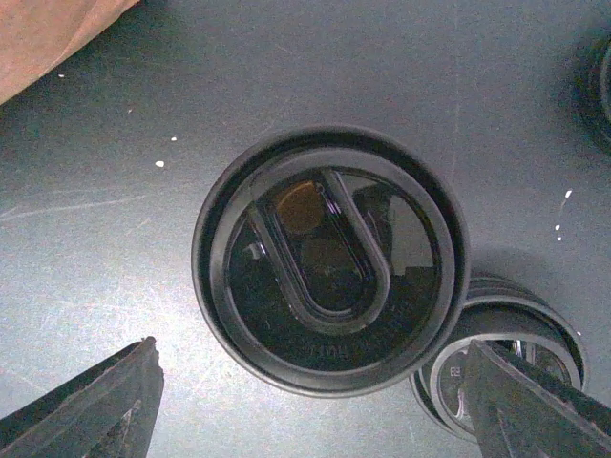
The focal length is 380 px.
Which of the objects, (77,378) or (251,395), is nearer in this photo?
(77,378)

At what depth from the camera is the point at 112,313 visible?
23.7cm

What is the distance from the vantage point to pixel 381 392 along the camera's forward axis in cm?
23.6

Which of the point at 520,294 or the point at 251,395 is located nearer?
the point at 520,294

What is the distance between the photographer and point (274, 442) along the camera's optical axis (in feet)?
0.792

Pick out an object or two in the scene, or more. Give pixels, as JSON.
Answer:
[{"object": "black-lidded coffee cup", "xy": [329, 258]}]

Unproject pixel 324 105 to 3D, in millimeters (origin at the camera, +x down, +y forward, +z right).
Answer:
(-74, 221, 13)

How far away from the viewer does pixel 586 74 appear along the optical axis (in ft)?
0.687

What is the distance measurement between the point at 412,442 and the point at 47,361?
0.799 feet

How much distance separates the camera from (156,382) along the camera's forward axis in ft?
0.304

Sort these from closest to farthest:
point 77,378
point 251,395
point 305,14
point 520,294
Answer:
point 77,378 < point 520,294 < point 305,14 < point 251,395

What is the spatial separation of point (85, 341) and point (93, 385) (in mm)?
202

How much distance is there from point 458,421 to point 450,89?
0.185 metres

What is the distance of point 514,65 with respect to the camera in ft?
0.704

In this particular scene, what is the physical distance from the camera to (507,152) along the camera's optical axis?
0.219m

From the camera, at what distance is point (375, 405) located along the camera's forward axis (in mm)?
236

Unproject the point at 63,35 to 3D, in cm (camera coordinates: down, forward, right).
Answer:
(-9.5, 18.0, -11.6)

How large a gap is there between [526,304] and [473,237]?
51 millimetres
